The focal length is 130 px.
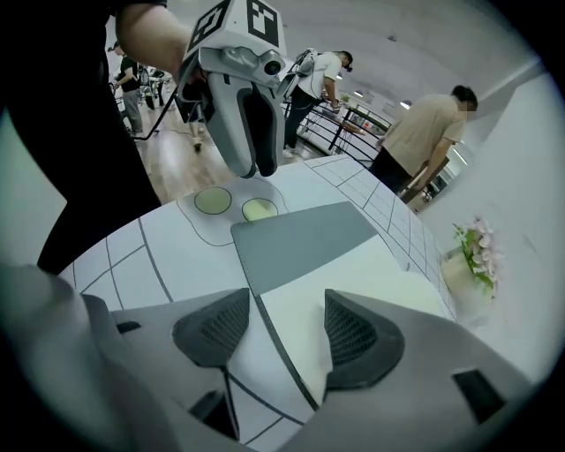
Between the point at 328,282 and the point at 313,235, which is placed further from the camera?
the point at 313,235

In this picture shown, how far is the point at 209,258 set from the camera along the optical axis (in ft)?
0.391

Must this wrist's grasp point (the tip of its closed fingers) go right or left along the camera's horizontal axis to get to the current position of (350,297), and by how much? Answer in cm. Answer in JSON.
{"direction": "right", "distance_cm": 5.7}

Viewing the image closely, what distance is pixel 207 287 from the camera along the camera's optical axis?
0.344 ft

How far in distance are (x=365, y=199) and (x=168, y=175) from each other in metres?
1.743

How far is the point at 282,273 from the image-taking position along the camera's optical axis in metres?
0.130

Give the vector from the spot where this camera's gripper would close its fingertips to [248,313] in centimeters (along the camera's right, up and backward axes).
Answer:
(-2.4, -2.2, 0.8)

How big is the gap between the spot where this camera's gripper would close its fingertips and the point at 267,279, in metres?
0.019

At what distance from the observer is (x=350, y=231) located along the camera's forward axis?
0.629 ft

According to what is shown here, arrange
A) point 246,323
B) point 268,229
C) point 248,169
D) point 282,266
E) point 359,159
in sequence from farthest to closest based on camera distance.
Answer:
point 359,159 → point 268,229 → point 282,266 → point 248,169 → point 246,323

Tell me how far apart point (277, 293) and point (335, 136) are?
262.0 centimetres

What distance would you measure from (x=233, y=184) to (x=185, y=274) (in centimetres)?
13.7

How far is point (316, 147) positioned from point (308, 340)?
2.645 meters

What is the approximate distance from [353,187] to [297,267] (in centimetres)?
24.7

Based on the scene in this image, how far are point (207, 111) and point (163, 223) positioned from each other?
0.418 feet

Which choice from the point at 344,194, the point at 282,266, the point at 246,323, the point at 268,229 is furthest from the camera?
the point at 344,194

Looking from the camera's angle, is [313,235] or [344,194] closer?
[313,235]

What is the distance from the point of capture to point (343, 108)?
155.0cm

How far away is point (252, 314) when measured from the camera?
10.3 cm

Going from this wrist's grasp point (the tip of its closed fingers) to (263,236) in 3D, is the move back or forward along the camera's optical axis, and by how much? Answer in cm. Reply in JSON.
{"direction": "forward", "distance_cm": 4.3}

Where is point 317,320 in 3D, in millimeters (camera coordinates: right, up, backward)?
(30, -88, -108)

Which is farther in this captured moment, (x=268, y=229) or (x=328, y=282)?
(x=268, y=229)

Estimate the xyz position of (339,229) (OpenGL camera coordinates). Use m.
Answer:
(0.080, -0.006, -0.188)

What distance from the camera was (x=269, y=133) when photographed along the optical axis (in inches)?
5.59

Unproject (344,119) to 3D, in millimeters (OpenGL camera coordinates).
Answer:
(946, 1695, -1665)

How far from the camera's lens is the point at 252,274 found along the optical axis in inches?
4.77

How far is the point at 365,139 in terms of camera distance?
1.807m
